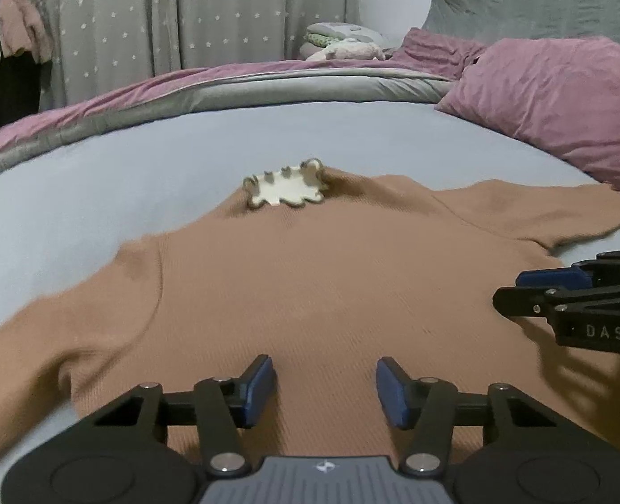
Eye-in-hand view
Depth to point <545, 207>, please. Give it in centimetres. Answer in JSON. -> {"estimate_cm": 32.1}
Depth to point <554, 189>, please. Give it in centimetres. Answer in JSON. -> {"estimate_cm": 37.1}
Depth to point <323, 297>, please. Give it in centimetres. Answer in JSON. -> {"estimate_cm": 20.3}
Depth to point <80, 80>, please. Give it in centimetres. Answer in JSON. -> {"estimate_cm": 155.7}
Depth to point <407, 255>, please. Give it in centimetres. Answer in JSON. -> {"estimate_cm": 24.1}
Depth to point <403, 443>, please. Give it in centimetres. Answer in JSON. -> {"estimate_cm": 12.3}
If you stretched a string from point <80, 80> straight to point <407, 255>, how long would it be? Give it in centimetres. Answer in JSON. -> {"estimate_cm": 235.6}
